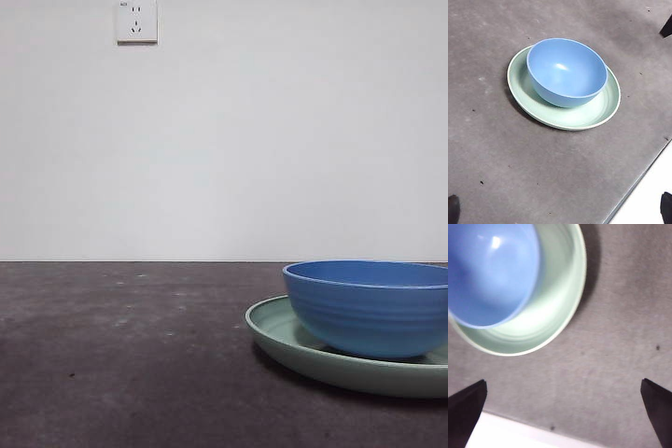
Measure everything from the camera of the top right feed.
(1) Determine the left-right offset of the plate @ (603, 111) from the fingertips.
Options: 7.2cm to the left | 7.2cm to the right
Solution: 7.2cm to the right
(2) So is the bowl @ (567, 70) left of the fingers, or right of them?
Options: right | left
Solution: right
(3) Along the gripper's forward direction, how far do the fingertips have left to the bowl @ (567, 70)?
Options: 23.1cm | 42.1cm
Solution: 42.1cm
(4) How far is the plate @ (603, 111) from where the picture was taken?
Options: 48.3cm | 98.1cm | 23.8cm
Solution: 48.3cm
